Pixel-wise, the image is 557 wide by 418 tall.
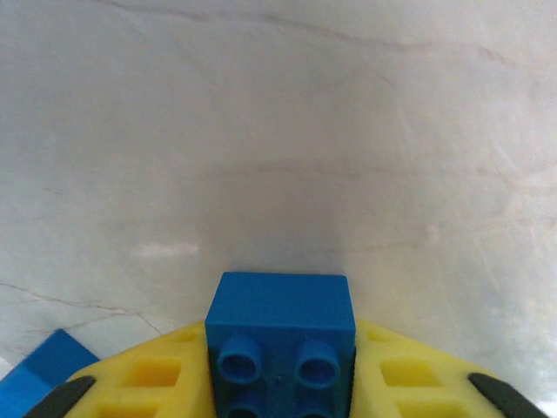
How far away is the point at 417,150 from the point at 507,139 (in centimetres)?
1.8

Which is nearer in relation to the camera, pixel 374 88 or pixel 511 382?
pixel 374 88

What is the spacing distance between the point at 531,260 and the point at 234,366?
7.2 centimetres

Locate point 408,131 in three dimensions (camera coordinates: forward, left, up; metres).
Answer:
(0.071, -0.028, 0.017)

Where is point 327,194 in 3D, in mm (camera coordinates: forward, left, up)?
(79, -12, 4)

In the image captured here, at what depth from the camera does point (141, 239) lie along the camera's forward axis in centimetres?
9.1

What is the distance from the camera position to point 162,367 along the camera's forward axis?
0.070 m

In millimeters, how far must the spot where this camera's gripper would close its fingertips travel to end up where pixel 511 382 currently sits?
65

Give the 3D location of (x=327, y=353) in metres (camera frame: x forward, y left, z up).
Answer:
(0.069, -0.011, -0.029)

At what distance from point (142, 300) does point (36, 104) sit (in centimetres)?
5.8

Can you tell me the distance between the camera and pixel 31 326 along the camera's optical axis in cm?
11.0

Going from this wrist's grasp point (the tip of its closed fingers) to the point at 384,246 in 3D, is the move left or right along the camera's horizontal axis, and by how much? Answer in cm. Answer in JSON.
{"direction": "right", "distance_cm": 2.5}

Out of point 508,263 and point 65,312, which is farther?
point 65,312

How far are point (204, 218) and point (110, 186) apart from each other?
2.5cm

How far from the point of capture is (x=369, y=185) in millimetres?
77

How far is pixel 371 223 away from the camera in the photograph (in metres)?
0.080

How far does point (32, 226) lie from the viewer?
0.094 metres

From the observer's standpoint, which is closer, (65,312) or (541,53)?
(541,53)

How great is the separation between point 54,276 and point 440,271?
10.7 centimetres

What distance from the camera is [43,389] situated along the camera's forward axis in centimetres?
9.8

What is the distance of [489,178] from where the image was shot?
0.073m

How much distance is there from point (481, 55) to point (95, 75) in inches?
3.15

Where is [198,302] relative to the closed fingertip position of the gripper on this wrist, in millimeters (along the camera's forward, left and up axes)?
(4, 23, 9)

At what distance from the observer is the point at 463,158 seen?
0.236 ft

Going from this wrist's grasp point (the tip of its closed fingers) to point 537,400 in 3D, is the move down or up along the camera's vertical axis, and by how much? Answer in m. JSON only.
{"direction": "down", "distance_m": 0.018}
